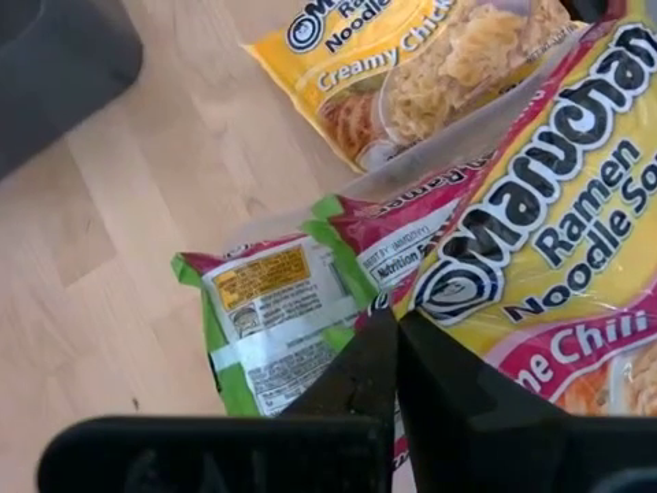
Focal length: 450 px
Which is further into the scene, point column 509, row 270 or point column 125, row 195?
point column 125, row 195
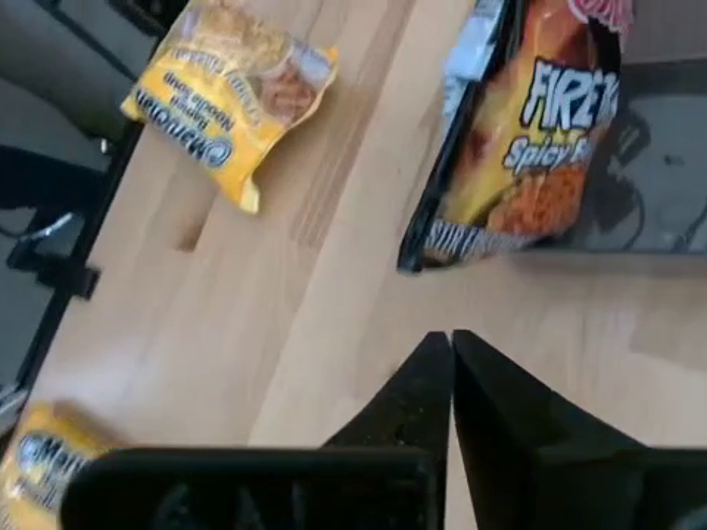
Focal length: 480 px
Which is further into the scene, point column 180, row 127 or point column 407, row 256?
point column 180, row 127
